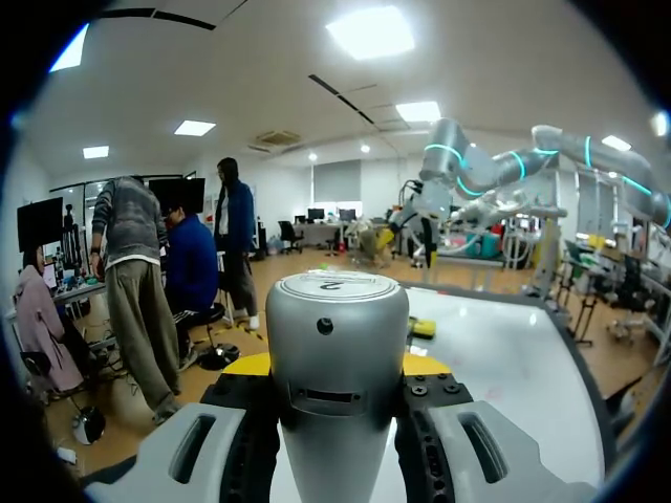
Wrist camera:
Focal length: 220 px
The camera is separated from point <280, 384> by 0.07 m.
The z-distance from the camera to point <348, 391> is 0.06 m.
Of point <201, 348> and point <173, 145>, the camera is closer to point <201, 348>.
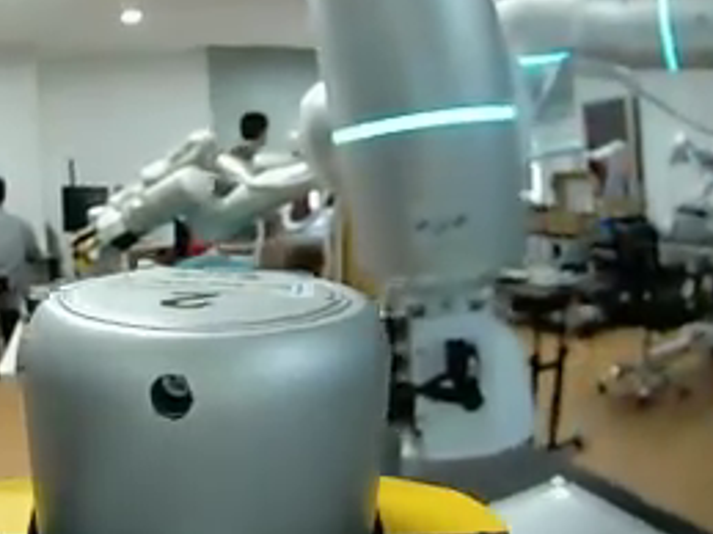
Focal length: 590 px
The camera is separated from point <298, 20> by 4.45 m.
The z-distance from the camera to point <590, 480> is 0.61 m.
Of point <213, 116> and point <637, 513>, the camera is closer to point <637, 513>.
